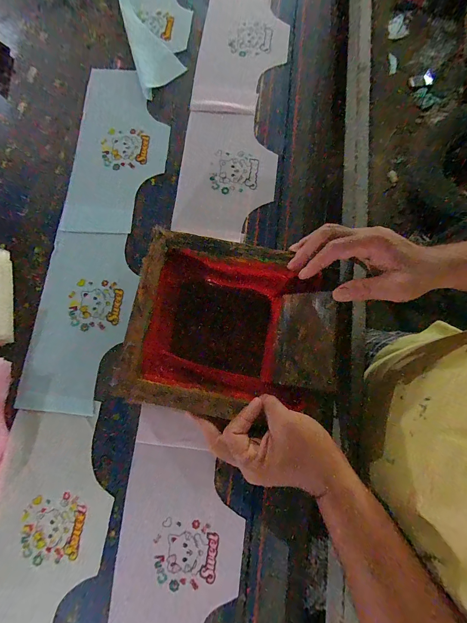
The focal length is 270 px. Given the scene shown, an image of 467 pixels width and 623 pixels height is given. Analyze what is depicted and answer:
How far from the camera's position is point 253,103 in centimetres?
47.3

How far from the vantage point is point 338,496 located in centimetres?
27.5

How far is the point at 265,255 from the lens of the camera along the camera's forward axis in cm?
37.5

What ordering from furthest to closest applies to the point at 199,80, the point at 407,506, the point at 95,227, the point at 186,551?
1. the point at 199,80
2. the point at 95,227
3. the point at 186,551
4. the point at 407,506

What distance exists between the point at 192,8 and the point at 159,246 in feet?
1.699

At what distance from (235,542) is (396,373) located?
0.975 feet

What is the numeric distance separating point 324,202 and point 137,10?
20.91 inches

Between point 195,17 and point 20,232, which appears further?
point 195,17

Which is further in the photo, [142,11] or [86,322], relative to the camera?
[142,11]

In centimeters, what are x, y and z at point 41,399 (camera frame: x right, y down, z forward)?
(-26.9, 12.4, 38.3)

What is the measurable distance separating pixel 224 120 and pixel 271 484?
0.545 meters

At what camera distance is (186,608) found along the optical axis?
0.339 m

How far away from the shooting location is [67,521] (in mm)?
356

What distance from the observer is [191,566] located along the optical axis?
1.120 feet

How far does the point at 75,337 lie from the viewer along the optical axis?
40.2 cm

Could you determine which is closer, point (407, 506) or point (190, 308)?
point (407, 506)

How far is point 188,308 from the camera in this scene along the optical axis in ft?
1.283

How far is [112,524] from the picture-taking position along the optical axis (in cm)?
35.3

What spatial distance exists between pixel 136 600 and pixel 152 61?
32.74 inches

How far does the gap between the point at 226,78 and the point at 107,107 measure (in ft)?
0.718

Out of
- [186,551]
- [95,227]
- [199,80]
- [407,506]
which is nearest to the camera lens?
[407,506]

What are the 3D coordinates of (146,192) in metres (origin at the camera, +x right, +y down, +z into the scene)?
(-0.142, -0.194, 0.445)

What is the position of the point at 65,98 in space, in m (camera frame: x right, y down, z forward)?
(-0.305, -0.385, 0.493)
